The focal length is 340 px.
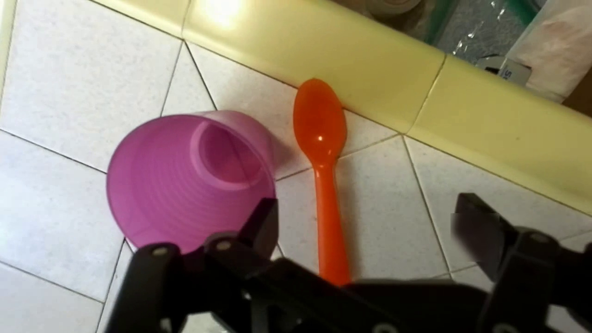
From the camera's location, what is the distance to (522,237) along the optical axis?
0.116m

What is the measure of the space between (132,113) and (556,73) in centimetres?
41.4

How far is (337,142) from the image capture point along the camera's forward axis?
215 mm

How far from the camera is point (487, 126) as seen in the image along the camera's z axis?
0.212 metres

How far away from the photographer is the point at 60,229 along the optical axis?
0.854ft

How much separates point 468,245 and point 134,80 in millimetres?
219

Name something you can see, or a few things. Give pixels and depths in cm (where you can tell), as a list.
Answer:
- pink cup [185, 180]
- orange spoon [328, 194]: 22.7 cm

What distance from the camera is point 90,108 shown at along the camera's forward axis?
0.233 m

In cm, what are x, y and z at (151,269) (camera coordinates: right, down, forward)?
(-4.2, 2.9, 9.8)

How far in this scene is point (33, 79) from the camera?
0.755 feet

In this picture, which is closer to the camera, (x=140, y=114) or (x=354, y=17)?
(x=354, y=17)

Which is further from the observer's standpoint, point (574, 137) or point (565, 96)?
point (565, 96)

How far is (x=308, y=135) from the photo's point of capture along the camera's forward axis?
0.695 ft

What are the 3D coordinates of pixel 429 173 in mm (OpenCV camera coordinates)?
(88, 4, 227)

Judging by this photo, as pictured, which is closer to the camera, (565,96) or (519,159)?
(519,159)

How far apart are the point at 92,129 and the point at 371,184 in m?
0.197

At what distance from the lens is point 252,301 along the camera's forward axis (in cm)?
10.3

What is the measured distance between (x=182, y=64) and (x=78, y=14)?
0.072 metres
